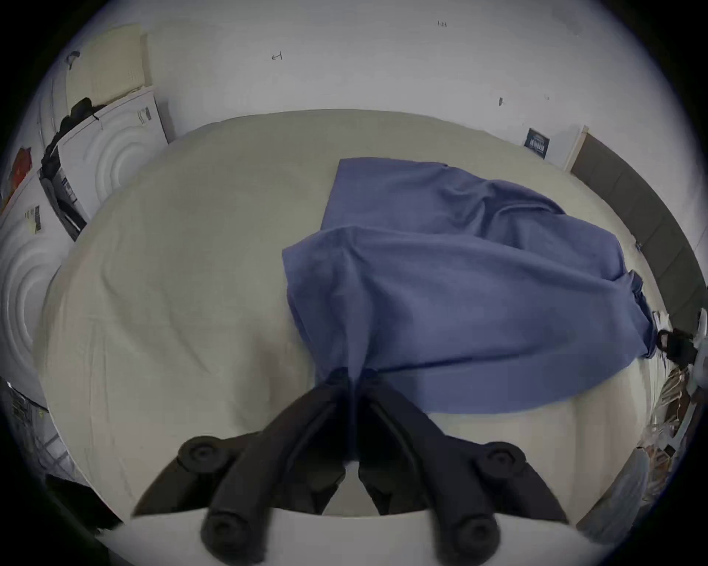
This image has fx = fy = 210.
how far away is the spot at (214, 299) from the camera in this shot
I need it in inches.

5.6 in

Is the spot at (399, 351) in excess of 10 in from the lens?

No

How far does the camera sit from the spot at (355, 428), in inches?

3.4 in

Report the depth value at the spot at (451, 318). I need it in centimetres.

14.5 cm

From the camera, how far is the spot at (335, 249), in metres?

0.163 m

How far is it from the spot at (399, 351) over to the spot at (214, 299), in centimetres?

14.5 cm

